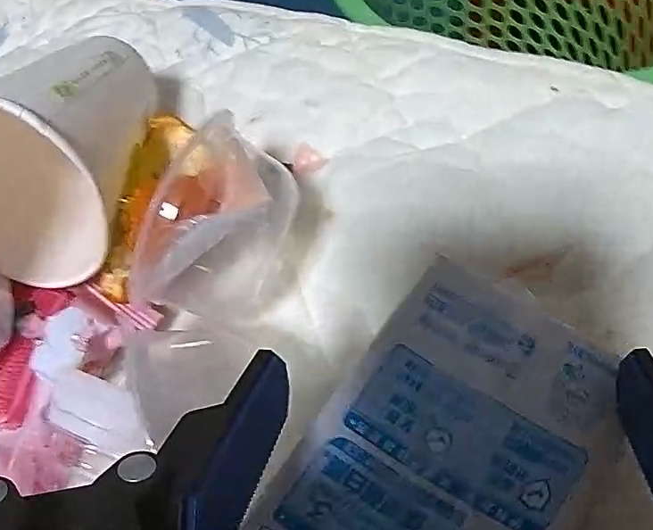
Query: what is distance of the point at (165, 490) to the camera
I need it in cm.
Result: It's roughly 7.9 cm from the lens.
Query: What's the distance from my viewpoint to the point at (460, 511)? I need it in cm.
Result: Estimated at 10.8 cm.
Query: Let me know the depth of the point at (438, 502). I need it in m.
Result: The camera is 0.110 m from the point at (438, 502).
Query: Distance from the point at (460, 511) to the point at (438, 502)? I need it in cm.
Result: approx 0.5 cm
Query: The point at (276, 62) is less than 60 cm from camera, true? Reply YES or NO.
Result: YES
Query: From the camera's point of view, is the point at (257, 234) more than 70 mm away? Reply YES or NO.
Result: YES
